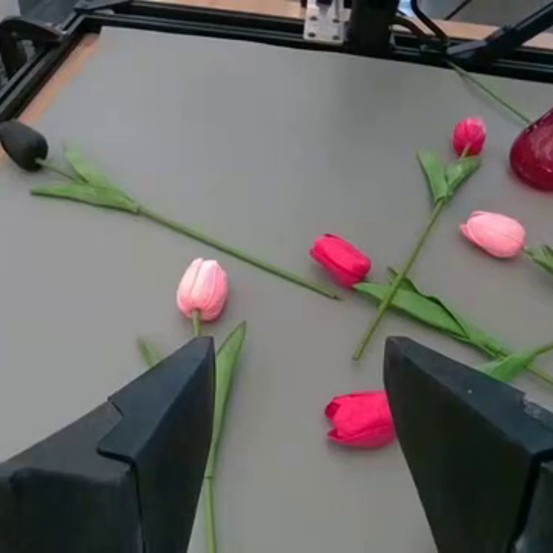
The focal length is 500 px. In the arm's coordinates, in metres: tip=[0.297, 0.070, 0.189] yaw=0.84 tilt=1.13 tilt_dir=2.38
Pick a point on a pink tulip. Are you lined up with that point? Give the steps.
Pink tulip: pixel (203, 288)
Going straight down, the gripper lands: below the image
Offset right in the image ≈ -0.039 m
Offset up in the image ≈ 0.172 m
Image right, in the arm's axes = (cos(yaw), sin(yaw)) = (cos(0.84), sin(0.84)) = (0.667, 0.745)
Image up, in the arm's axes = (-sin(yaw), cos(yaw)) = (-0.745, 0.667)
Move = offset right × image right + offset up × image up = -0.039 × (0.667, 0.745) + 0.172 × (-0.745, 0.667) = (-0.154, 0.086) m
New position = tip + move = (0.297, 0.070) + (-0.154, 0.086) = (0.143, 0.156) m
Length of the move = √((-0.154)² + 0.086²) = 0.176 m
Lined up (within 0.02 m)? 0.176 ≥ 0.02, so no
